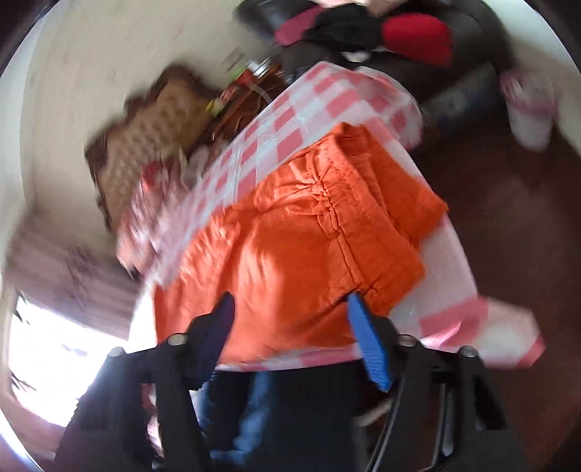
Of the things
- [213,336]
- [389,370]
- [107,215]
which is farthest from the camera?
[107,215]

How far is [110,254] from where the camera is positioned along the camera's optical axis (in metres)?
2.350

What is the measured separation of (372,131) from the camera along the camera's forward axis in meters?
0.249

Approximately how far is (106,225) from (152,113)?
5.351 feet

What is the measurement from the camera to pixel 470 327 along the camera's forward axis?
127mm

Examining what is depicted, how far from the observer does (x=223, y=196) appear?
0.539 metres

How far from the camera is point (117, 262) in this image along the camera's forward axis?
7.774ft

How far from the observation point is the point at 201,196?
708 mm

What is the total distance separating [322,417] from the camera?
10.22 inches

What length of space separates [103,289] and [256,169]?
2932 millimetres

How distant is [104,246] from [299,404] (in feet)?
10.789

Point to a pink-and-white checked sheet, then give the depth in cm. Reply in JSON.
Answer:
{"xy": [283, 108], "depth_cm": 48.0}

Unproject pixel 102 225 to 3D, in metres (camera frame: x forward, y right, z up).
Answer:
(2.038, -2.315, 0.223)

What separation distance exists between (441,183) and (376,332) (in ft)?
2.943

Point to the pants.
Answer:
(290, 236)

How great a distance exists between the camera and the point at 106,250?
2.320 meters

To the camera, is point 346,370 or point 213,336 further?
point 346,370

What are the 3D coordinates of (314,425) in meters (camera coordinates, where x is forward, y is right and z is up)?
(0.246, 0.031, -0.260)

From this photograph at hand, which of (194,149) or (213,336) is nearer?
(213,336)
